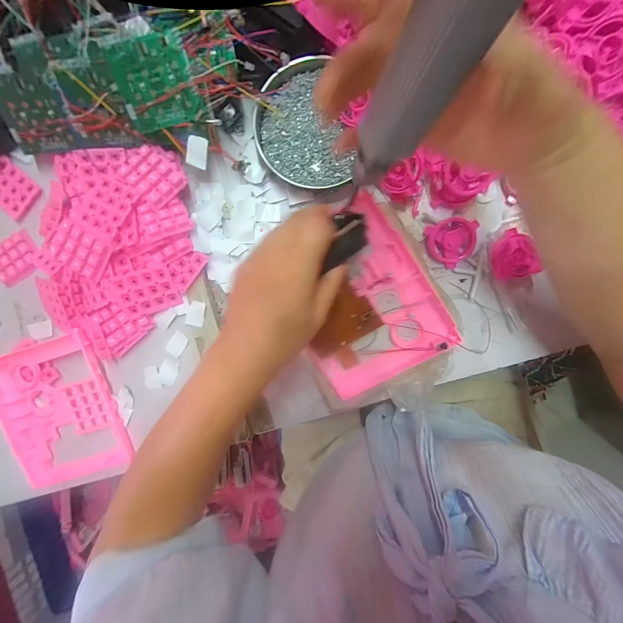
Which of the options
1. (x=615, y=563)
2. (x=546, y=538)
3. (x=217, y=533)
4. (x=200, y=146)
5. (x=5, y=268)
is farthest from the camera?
(x=5, y=268)

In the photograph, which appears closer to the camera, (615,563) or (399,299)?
(615,563)

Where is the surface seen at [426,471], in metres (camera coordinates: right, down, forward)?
(0.093, 0.129, 0.227)

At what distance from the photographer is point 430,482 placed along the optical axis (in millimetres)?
217

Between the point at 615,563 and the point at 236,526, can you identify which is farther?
the point at 236,526

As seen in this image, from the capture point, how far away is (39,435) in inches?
13.46

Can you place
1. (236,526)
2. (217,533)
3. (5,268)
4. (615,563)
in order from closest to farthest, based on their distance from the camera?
(615,563)
(217,533)
(5,268)
(236,526)

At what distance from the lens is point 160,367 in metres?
0.333

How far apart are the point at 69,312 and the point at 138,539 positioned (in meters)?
0.241

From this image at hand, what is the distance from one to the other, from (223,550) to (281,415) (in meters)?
0.139

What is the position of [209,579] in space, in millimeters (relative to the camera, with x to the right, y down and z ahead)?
(-71, 186, 195)

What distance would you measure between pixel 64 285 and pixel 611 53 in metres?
0.575

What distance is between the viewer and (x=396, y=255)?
10.07 inches

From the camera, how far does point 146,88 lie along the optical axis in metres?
0.271

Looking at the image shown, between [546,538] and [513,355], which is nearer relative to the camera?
[546,538]

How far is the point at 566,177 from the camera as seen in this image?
17.5cm

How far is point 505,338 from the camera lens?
0.321m

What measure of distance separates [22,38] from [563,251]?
530 millimetres

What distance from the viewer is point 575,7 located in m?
0.240

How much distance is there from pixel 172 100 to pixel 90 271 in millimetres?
192

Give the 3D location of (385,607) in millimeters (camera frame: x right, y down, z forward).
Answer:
(45, 179, 169)

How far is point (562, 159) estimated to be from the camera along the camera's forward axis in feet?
0.551

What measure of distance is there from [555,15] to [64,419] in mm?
652
